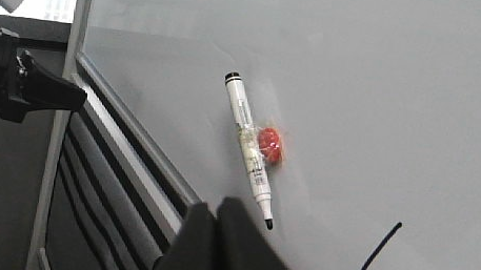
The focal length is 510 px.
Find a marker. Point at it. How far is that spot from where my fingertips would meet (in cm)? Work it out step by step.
Where the fingertips would meet: at (220, 239), depth ≈ 11.7 cm
Marker: at (254, 162), depth ≈ 41.8 cm
Forward = object depth − fingertip depth = 41.8 − 11.7 = 30.1 cm
Right of the fingertips ≈ 2.9 cm
Down from the fingertips ≈ 1.9 cm
Distance = √(forward² + right² + down²) = √(30.1² + 2.9² + 1.9²) = 30.3 cm
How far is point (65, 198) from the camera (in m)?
0.89
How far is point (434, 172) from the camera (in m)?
0.30
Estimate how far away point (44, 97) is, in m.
0.50
